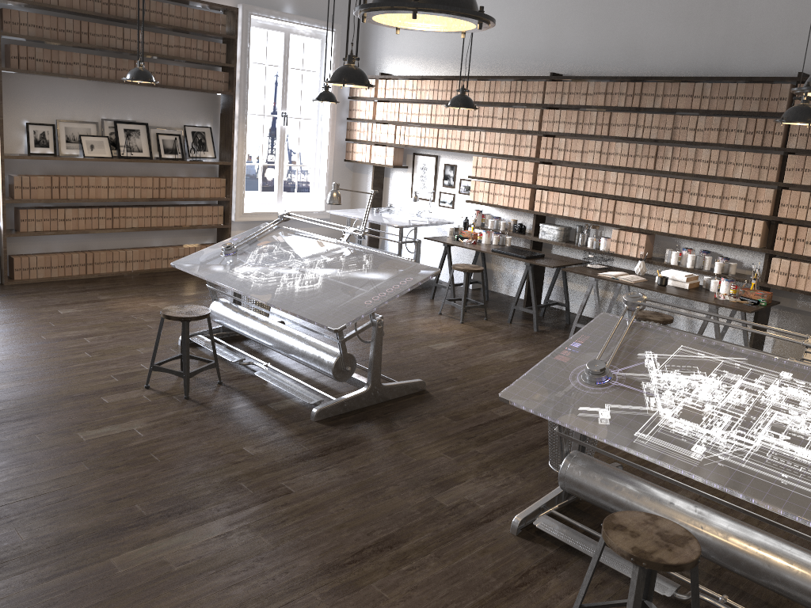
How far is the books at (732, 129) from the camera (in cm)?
591.6
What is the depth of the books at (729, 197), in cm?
599.2
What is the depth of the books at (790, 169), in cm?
562.2
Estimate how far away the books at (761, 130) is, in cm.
576.3
